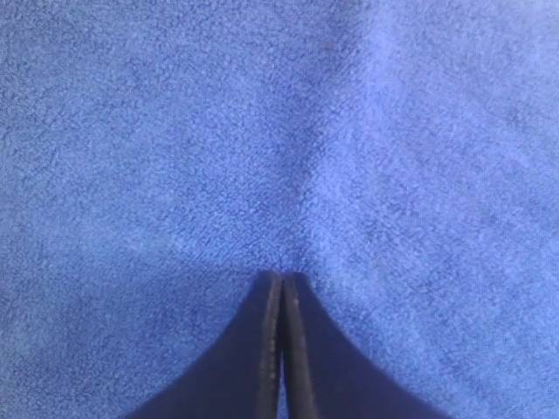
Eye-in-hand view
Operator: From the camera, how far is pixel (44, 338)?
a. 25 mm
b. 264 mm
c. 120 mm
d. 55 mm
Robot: c
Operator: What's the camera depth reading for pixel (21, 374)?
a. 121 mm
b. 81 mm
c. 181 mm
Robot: a
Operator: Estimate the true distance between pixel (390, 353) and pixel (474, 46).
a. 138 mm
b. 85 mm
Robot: b
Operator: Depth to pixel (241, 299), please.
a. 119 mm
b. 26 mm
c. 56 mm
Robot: a
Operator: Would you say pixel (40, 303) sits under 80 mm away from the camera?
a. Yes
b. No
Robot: b
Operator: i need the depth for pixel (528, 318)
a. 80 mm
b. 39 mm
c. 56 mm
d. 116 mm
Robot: d
